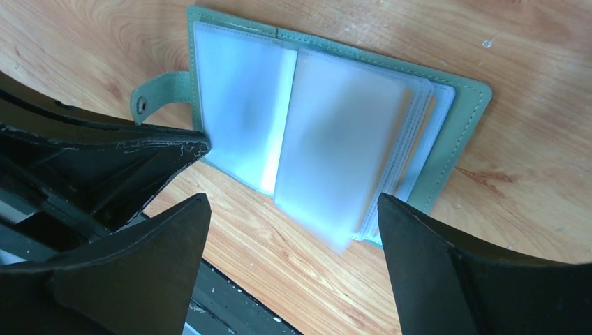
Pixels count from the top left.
1. How deep is the part-filled sage-green wallet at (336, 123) relative to the fingertips, in the gripper's pointing direction (m)?
0.028 m
2. Relative to my gripper, is the part-filled sage-green wallet on the left or the right?
right
